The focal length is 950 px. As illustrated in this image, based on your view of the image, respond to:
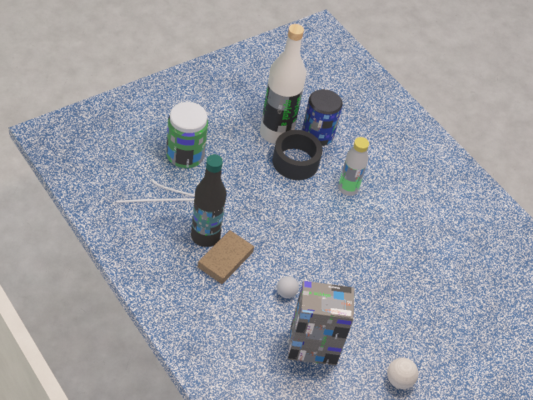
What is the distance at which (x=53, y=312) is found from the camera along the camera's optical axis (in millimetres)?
2786

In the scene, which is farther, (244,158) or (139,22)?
(139,22)

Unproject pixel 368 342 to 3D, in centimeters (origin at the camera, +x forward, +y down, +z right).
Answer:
(180.3, 26.9, 19.4)

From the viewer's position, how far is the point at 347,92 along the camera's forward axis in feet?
7.264

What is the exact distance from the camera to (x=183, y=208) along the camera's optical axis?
6.386ft

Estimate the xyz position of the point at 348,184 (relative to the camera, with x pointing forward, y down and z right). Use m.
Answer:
(1.994, -0.032, 0.172)

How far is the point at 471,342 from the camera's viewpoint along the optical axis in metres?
1.831

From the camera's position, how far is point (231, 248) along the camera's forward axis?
187.2 centimetres

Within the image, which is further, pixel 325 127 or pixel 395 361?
pixel 325 127

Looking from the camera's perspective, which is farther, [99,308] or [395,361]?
[99,308]

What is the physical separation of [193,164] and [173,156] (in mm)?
47

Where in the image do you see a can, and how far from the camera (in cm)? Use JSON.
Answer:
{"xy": [322, 115], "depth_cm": 201.8}

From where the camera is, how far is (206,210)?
1801mm

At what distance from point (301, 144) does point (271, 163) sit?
3.18 inches

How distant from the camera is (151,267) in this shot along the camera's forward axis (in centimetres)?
184.8

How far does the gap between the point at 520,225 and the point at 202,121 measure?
27.97 inches

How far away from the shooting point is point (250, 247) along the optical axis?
187.9 centimetres

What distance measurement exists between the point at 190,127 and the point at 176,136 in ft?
0.132
